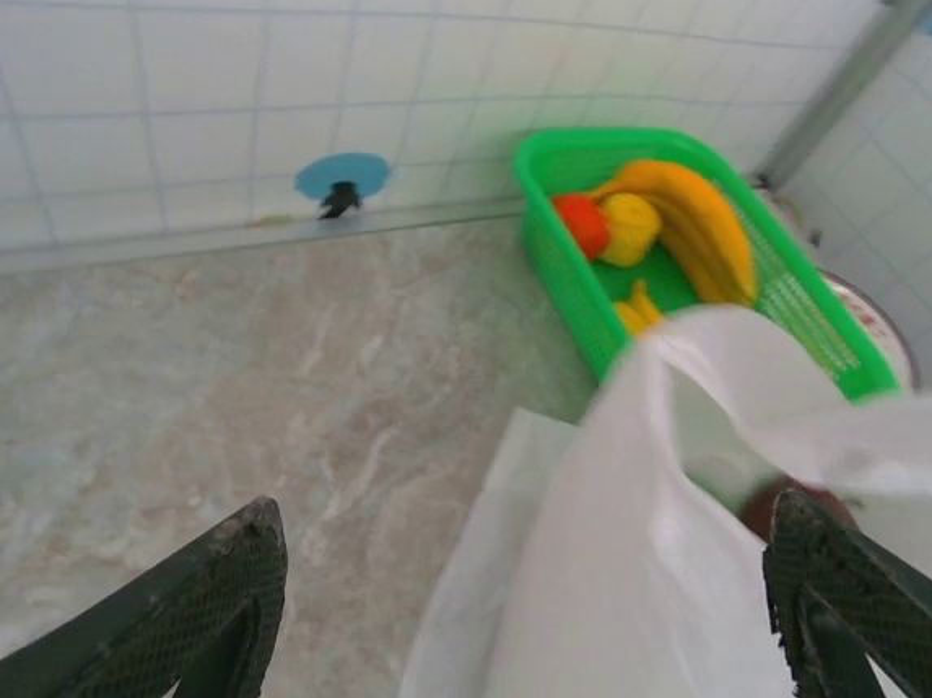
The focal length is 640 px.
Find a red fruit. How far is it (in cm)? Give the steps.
Pixel: (578, 222)
Edges: (569, 195), (602, 247)
Span in the image = √((602 - 569)² + (247 - 195)²) = 62 px
True span ≈ 5.9 cm
Distance = focal length · true span / span in the image = 640 · 5.9 / 62 = 60.9 cm
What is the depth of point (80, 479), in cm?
39.8
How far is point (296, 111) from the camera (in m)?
0.51
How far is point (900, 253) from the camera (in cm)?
81.3
